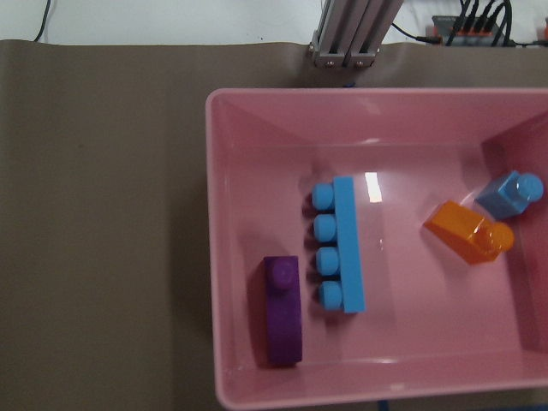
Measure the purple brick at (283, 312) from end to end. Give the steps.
Actual size ≈ 9.7 cm
Endpoints: (281, 256), (286, 363)
Size in the image = √((286 - 281)² + (363 - 256)²) = 107 px
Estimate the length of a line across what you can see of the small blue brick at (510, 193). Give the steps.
Actual size ≈ 3.9 cm
Endpoints: (499, 178), (523, 210)
Size in the image = √((523 - 499)² + (210 - 178)²) = 40 px
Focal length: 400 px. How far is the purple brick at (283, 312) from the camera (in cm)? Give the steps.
Distance from the camera = focal length × actual size / size in the image = 400 × 9.7 / 107 = 36.3 cm
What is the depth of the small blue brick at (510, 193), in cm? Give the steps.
Distance from the camera = focal length × actual size / size in the image = 400 × 3.9 / 40 = 39.0 cm
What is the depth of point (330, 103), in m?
0.341
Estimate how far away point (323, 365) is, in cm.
37.3
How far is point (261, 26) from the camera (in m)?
0.570
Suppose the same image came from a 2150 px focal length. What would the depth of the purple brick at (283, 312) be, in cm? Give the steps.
Distance from the camera = focal length × actual size / size in the image = 2150 × 9.7 / 107 = 194.9 cm
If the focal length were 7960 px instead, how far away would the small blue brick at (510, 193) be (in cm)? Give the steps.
Distance from the camera = focal length × actual size / size in the image = 7960 × 3.9 / 40 = 776.1 cm
